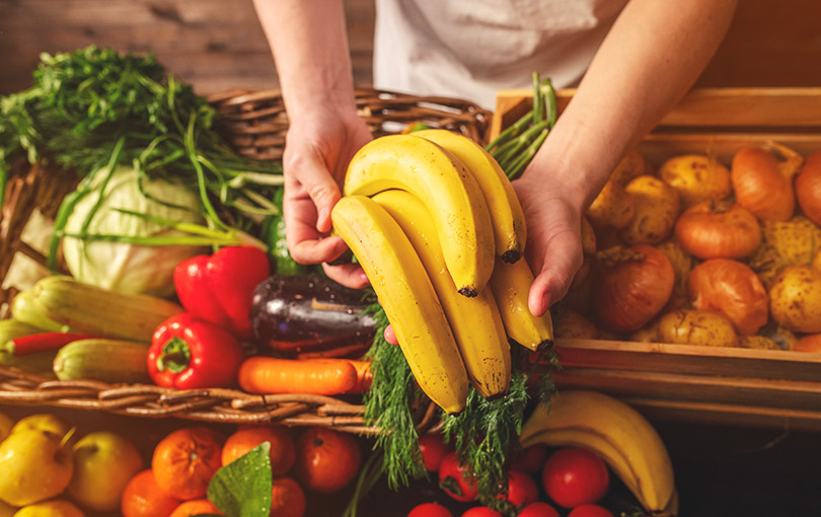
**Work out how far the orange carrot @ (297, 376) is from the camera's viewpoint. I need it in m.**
0.611 m.

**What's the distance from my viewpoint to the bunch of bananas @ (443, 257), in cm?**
42.5 cm.

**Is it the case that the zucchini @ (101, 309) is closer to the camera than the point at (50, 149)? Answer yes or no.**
Yes.

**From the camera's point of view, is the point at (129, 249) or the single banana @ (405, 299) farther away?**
The point at (129, 249).

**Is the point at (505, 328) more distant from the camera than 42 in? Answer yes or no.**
No.

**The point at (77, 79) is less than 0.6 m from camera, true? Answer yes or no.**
No.

